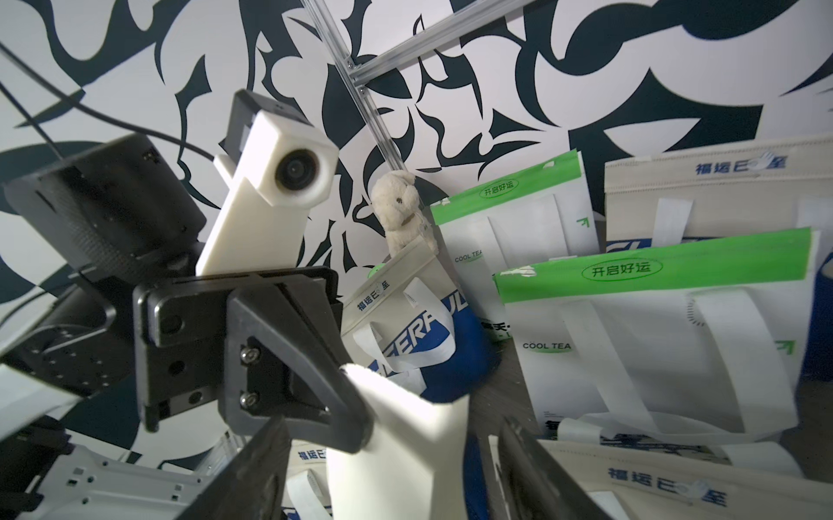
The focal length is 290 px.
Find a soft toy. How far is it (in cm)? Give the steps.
Position in the image: (395, 197)
Edge pixels: (380, 223), (420, 210)
Span in the image = sqrt((420 - 380)^2 + (223 - 210)^2) = 42 px
Physical span ≈ 10.5 cm
Depth = focal length * physical span / span in the image = 290 * 10.5 / 42 = 72.5 cm
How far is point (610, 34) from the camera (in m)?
0.412
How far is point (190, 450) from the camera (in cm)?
66.5
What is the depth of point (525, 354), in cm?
30.3
